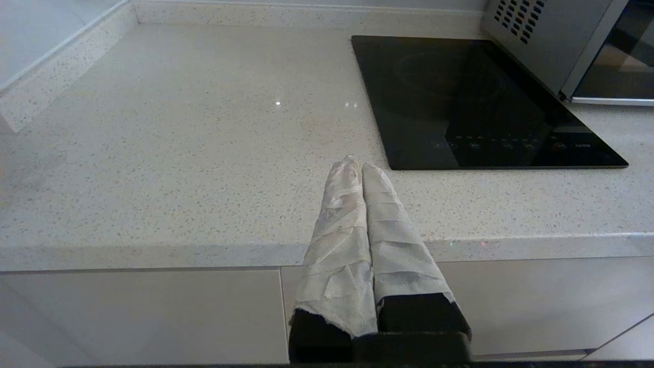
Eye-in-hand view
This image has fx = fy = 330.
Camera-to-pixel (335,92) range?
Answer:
493mm
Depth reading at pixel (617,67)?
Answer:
434mm
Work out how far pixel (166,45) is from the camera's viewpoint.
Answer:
580mm
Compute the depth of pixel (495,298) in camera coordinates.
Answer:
380mm
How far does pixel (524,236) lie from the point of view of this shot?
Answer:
315mm
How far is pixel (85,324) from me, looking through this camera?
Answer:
345mm
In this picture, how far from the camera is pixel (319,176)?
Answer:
355mm
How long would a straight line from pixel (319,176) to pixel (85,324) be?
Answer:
292mm
